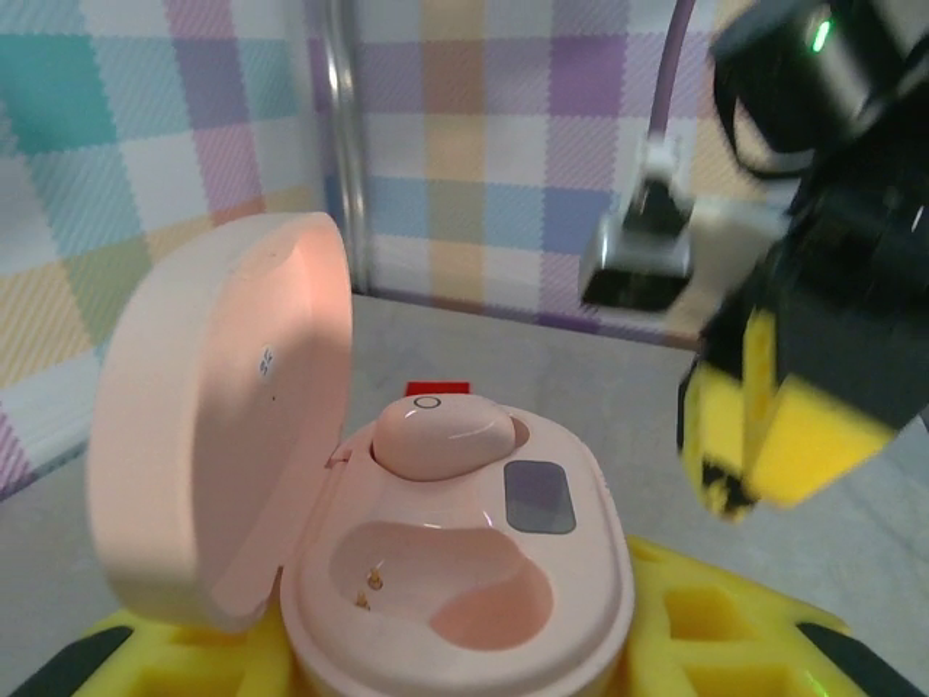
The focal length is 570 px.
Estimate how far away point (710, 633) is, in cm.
6.6
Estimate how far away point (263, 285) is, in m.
0.070
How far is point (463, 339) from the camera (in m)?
0.718
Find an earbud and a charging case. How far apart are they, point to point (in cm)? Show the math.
Earbud: at (430, 436), depth ≈ 7.8 cm
Charging case: at (479, 581), depth ≈ 6.2 cm
Gap in the image plane ≈ 1.5 cm
Depth gap = 7.8 − 6.2 = 1.6 cm
Total distance = √(gap in the image plane² + depth gap²) = √(1.5² + 1.6²) = 2.2 cm
